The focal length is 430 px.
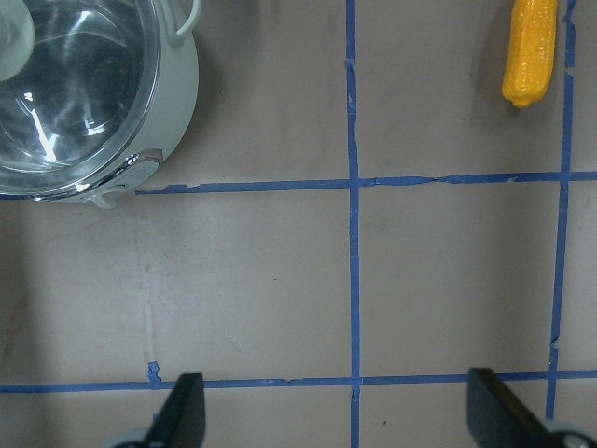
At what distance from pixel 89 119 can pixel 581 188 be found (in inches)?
20.95

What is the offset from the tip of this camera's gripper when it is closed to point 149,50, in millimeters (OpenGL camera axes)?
(-136, 198, -188)

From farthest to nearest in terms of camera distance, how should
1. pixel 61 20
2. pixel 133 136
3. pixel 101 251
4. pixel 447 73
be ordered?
1. pixel 101 251
2. pixel 447 73
3. pixel 61 20
4. pixel 133 136

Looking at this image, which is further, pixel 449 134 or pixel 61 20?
pixel 449 134

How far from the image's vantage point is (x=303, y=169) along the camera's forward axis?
48.7 centimetres

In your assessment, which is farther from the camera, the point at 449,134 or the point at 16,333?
the point at 16,333

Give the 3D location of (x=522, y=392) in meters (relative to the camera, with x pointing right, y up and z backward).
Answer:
(0.265, -0.208, -0.521)

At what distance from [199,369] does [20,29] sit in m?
0.395

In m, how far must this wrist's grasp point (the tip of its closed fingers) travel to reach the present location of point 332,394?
0.396

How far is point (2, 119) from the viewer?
0.414 metres

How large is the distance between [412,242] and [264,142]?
0.204 m

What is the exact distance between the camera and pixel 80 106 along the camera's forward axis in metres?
0.422

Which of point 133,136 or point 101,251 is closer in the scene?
point 133,136

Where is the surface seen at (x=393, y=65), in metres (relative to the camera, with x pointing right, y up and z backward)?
(0.097, 0.169, -0.469)

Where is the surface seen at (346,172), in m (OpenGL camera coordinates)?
(0.048, 0.055, -0.487)

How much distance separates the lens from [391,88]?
0.473 metres

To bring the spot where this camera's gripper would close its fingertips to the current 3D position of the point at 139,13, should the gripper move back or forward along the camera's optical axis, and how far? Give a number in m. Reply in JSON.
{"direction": "forward", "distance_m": 0.189}

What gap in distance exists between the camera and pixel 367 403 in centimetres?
52.6

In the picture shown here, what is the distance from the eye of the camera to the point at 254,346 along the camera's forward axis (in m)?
0.517

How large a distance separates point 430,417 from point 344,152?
33.9cm

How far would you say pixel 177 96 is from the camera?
0.395 meters

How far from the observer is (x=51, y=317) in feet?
1.694

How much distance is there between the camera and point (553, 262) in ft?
1.634

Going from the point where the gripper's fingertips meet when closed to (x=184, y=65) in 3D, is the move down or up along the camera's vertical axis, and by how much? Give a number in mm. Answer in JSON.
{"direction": "up", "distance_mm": 202}

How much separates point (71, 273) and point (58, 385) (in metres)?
0.146

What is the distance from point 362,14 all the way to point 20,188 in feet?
1.223

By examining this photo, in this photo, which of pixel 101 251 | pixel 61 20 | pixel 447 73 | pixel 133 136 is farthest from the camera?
pixel 101 251
